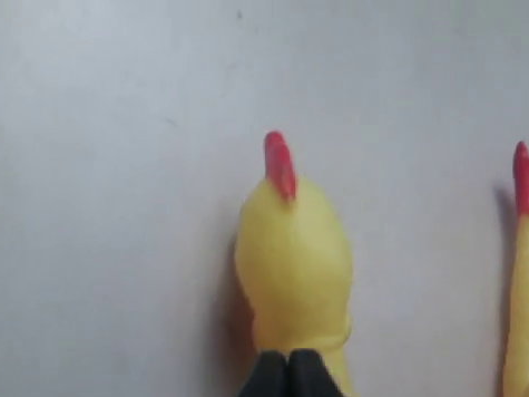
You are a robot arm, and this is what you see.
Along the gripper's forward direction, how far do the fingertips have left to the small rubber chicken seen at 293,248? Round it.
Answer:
5 cm
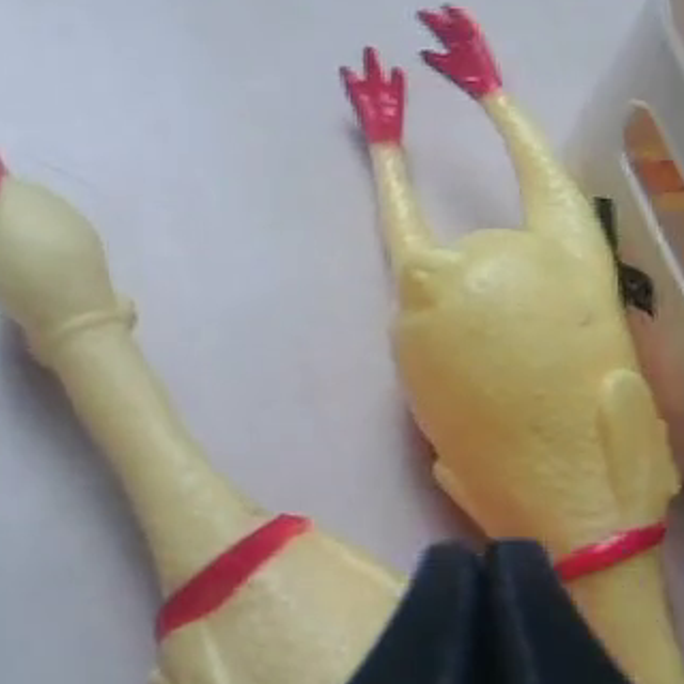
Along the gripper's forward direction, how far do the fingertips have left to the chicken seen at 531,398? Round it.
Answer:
21 cm
